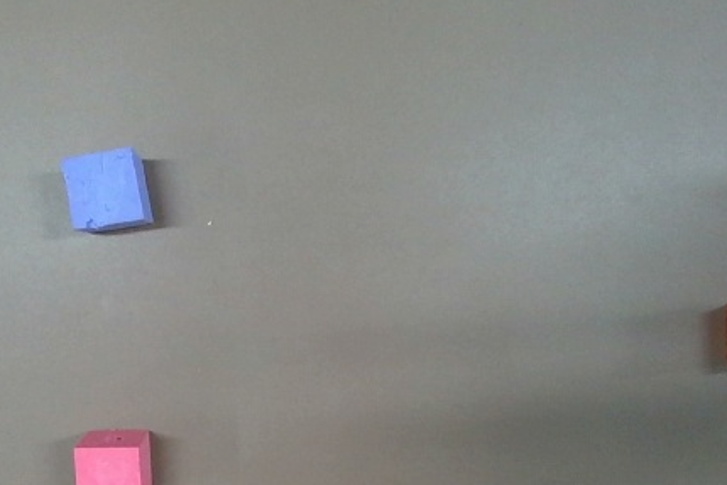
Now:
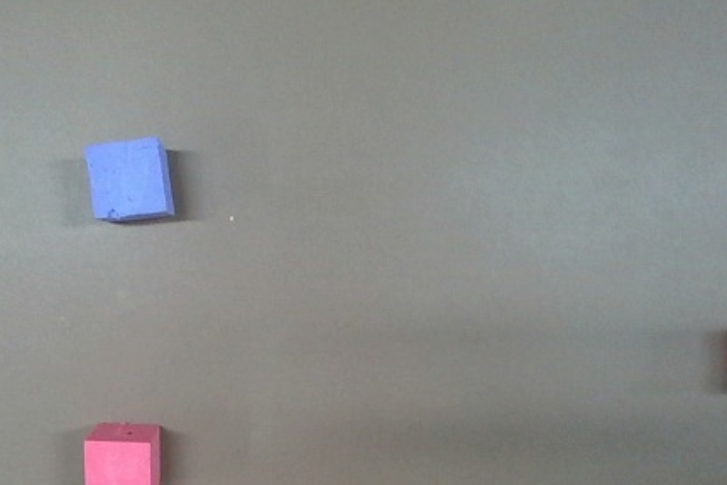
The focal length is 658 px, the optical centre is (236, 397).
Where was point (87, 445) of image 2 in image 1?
[77, 452]
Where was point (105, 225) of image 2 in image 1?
[86, 236]
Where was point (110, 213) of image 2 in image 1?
[89, 224]
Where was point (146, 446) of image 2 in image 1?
[135, 452]
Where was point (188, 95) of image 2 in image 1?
[161, 105]
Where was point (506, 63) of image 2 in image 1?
[471, 58]
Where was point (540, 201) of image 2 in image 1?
[512, 192]
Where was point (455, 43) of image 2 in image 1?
[420, 41]
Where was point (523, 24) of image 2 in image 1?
[486, 20]
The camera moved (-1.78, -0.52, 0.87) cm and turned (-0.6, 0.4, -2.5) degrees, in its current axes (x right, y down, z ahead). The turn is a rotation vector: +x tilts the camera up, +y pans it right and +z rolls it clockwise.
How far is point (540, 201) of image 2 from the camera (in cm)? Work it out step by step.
Match in image 1: (512, 192)
Lens distortion: small
With the camera's turn undone = (512, 192) rotated by (0.6, -0.4, 2.5) degrees = (516, 197)
Disparity in x = 516 - 540 = -24 px
Pixels from centre = 516 - 236 = 280 px
Depth = (focal length * move right - pixels from centre * move ahead) / disparity = (658 * (-1.78) - 280 * 0.87) / (-24) = (-1171.24 - 243.6) / (-24) = -1414.84 / (-24) = 59.0 cm
